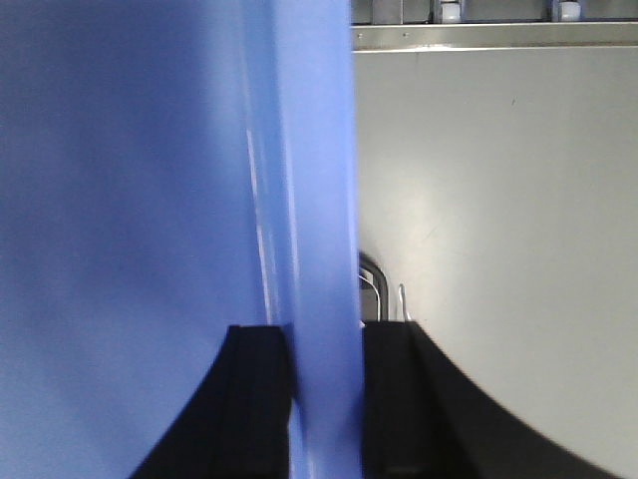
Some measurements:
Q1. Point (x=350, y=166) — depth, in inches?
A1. 3.8 inches

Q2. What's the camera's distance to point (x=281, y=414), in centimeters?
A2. 8.1 centimeters

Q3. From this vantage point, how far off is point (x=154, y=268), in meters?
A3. 0.166 meters

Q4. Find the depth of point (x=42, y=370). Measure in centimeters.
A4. 17.3 centimeters

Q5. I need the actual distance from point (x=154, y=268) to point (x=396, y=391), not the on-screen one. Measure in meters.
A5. 0.105 meters

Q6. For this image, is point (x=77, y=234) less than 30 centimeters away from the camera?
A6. yes

